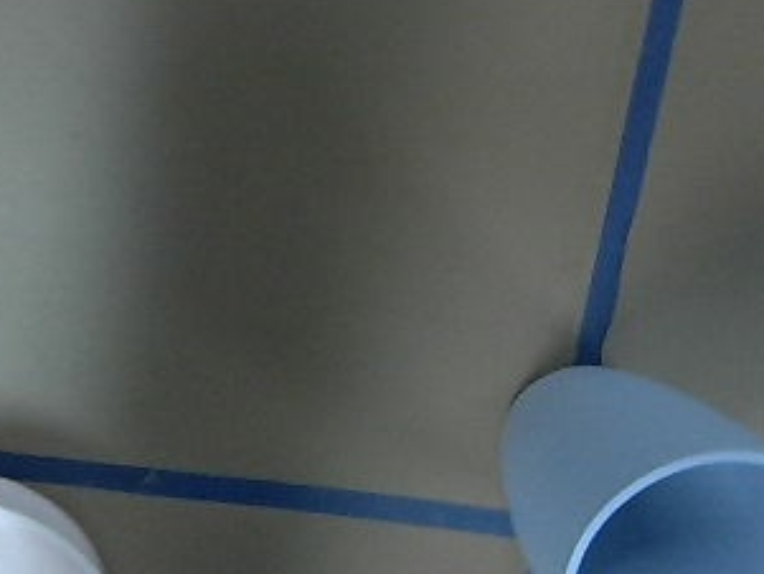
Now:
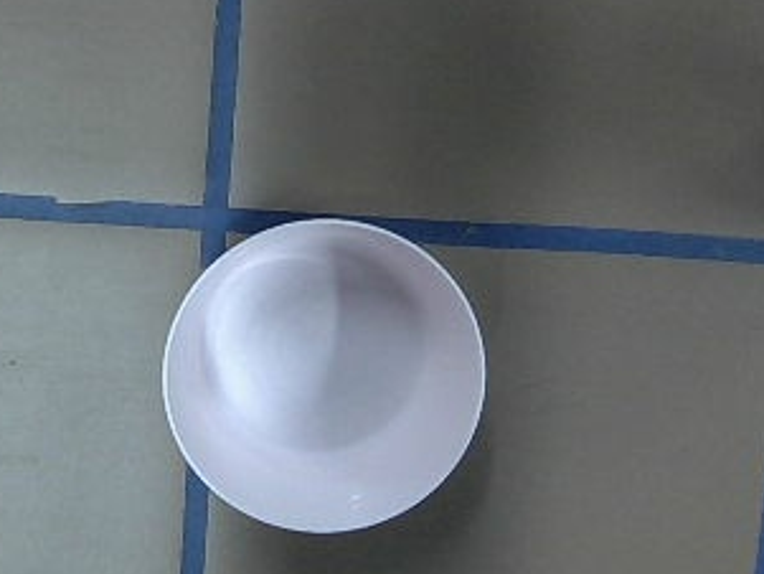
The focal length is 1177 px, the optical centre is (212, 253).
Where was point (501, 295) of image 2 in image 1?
[185, 549]
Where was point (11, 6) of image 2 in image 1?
out of view
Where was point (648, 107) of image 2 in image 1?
[364, 353]
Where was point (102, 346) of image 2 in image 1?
out of view
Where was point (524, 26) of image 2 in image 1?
[221, 250]
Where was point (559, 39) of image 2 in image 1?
[263, 268]
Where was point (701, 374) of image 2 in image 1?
out of view
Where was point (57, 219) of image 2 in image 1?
out of view
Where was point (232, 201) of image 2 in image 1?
out of view
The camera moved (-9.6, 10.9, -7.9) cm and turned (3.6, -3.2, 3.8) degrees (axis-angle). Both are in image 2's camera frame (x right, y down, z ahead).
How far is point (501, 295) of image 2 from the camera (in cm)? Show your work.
In image 1: (185, 549)
Lens distortion: small
Without the rotation = (185, 549) rotated by (-3.6, 3.2, -3.8) degrees = (273, 628)
Parallax in y = 628 - 295 = 333 px
Pixels from centre = 628 - 253 = 375 px
Depth = (focal length * move down - pixels from centre * move ahead) / parallax = (1177 * 10.9 - 375 * (-7.9)) / 333 = (12829.3 - (-2962.5)) / 333 = 15791.8 / 333 = 47.4 cm
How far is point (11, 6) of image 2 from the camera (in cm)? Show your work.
In image 1: out of view, so can't triangulate
Depth: about 45.8 cm
